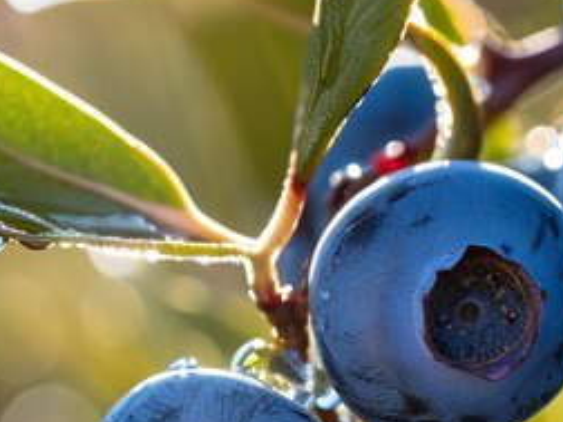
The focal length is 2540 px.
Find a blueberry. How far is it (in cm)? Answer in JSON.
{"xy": [450, 302], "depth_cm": 10.8}
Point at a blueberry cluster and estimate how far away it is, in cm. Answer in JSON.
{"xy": [450, 371], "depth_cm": 10.7}
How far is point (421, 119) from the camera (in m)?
0.125
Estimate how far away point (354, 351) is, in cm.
10.7
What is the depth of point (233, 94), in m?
0.157
